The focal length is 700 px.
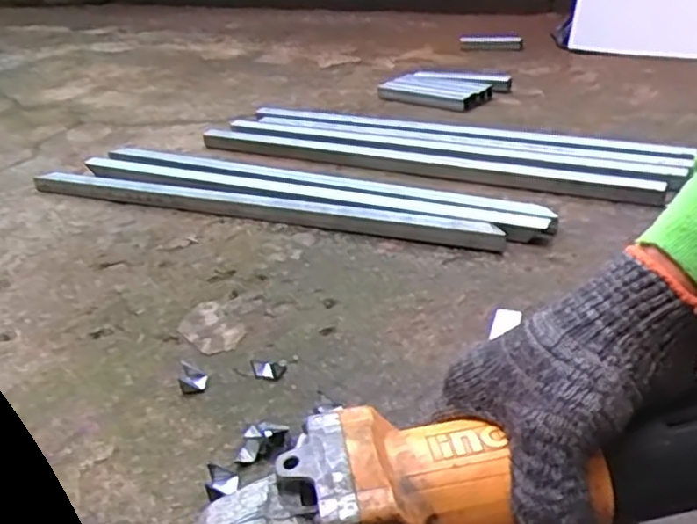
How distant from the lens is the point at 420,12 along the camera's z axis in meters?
1.707

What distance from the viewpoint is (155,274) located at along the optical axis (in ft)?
2.247

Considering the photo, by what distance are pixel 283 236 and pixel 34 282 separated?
0.817 feet

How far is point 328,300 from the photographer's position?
62.6cm

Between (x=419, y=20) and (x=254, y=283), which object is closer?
(x=254, y=283)

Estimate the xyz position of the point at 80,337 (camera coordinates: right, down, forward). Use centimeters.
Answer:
(-23.0, 6.4, 60.1)

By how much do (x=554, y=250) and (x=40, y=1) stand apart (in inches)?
78.00

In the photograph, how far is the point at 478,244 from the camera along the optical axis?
0.680 m

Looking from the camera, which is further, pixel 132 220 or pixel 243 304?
pixel 132 220

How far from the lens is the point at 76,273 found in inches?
27.39

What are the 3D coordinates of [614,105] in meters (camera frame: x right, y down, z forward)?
(0.395, -0.233, 1.043)

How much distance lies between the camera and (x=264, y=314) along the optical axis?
61.3 cm

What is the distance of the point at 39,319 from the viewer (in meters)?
0.624

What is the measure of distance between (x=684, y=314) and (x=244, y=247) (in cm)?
50.0

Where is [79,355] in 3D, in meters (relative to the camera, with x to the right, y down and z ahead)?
(-0.221, 0.077, 0.576)

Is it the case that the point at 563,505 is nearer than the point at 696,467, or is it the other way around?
the point at 563,505

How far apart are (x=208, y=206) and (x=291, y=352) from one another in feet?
0.946

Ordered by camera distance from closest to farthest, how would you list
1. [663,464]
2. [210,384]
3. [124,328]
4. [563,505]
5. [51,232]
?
[563,505], [663,464], [210,384], [124,328], [51,232]

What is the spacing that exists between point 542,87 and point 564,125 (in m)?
0.186

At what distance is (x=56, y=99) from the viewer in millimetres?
1232

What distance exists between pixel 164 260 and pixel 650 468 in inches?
20.71

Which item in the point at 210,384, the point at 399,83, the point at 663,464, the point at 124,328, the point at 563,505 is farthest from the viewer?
the point at 399,83

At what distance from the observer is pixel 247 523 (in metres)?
0.273
